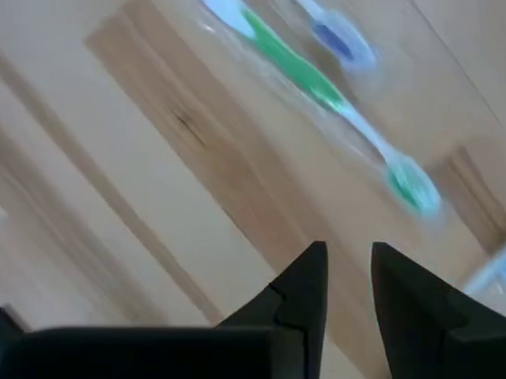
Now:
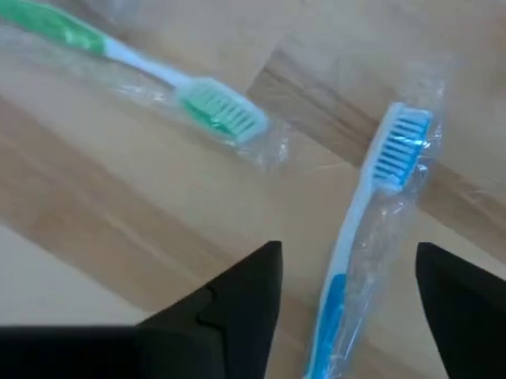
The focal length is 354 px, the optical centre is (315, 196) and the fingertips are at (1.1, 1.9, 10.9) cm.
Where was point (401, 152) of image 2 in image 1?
out of view
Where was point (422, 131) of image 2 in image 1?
out of view
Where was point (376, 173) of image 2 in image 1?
[505, 267]
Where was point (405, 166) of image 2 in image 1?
out of view
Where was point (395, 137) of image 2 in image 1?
out of view
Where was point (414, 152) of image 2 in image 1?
out of view
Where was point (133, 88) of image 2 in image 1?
[352, 148]
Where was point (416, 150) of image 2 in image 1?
out of view
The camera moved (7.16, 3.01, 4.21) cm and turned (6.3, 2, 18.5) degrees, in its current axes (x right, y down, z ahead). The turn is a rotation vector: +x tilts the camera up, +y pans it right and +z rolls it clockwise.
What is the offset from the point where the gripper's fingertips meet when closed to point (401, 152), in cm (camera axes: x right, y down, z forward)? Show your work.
In image 1: out of view, so can't triangulate
Depth ~ 12.4 cm
Right of the camera = (x - centre x) * depth / focal length = (401 - 315) * 12.4 / 354 = 3.0 cm
Down from the camera = (y - centre y) * depth / focal length = (152 - 196) * 12.4 / 354 = -1.5 cm
From the fingertips = (right, down, depth) - fingertips = (3.0, -1.5, 12.4) - (1.1, 1.9, 10.9) = (1.9, -3.4, 1.5) cm
If I closed now, would that point be between the fingertips? no
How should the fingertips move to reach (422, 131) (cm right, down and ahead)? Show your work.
In image 1: out of view, so can't triangulate
Depth ~ 12.3 cm
Right of the camera = (x - centre x) * depth / focal length = (422 - 315) * 12.3 / 354 = 3.7 cm
Down from the camera = (y - centre y) * depth / focal length = (131 - 196) * 12.3 / 354 = -2.3 cm
From the fingertips = (right, down, depth) - fingertips = (3.7, -2.3, 12.3) - (1.1, 1.9, 10.9) = (2.6, -4.2, 1.4) cm
If I closed now, would that point be between the fingertips? no
